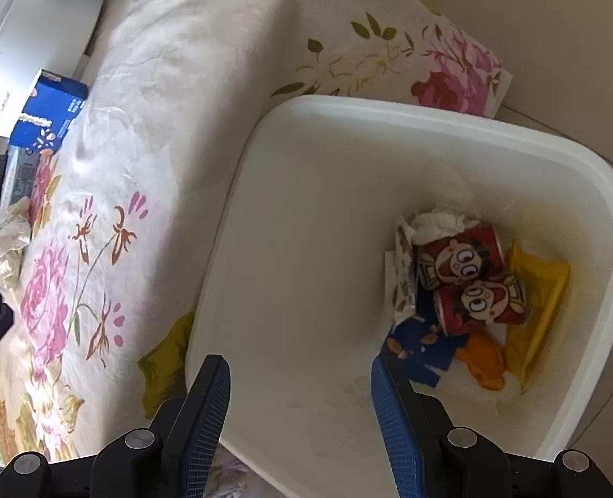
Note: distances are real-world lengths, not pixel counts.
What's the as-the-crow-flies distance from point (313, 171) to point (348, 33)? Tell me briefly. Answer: 94 mm
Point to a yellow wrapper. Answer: (539, 303)
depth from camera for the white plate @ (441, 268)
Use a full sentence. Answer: This image doesn't seem to have a white plate in it.
